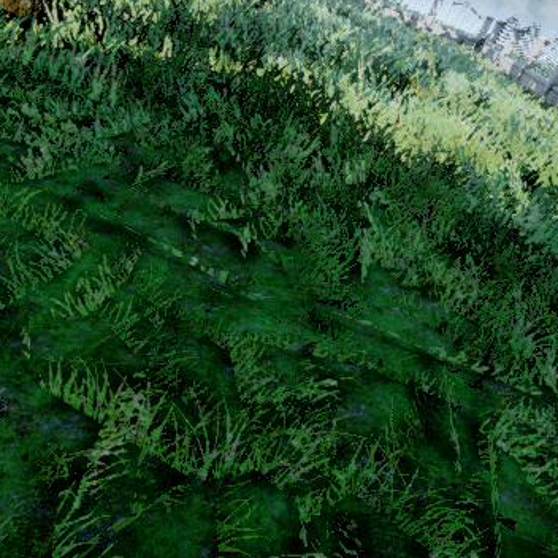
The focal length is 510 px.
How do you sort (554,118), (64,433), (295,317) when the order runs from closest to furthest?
(64,433), (295,317), (554,118)

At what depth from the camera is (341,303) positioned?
4539mm

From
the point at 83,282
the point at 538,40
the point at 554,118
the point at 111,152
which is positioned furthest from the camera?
the point at 538,40

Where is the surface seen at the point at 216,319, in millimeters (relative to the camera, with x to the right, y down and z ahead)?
(-476, 281, 3769)

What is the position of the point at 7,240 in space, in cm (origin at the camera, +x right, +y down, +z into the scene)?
(-191, -28, 340)

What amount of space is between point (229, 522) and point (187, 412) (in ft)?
2.12

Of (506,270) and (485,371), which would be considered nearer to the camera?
(485,371)

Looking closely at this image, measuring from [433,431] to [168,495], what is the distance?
198 cm

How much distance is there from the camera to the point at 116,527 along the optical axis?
236 centimetres

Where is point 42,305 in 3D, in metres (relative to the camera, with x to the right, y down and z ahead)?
(-1.56, 0.16, 3.24)

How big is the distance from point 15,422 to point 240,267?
7.37 feet

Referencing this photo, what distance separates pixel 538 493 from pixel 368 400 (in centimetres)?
118

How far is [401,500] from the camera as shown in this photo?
10.4 ft

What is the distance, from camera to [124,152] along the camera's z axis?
526 centimetres

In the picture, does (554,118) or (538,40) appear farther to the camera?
(538,40)

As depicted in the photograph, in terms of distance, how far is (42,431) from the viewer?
8.55 ft

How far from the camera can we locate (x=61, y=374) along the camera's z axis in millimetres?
2780

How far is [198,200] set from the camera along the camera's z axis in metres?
5.05

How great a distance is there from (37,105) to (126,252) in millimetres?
2692

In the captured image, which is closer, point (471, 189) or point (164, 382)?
point (164, 382)

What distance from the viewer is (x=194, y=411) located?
3071 mm

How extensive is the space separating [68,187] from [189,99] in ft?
10.1

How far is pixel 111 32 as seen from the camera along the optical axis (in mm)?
7888
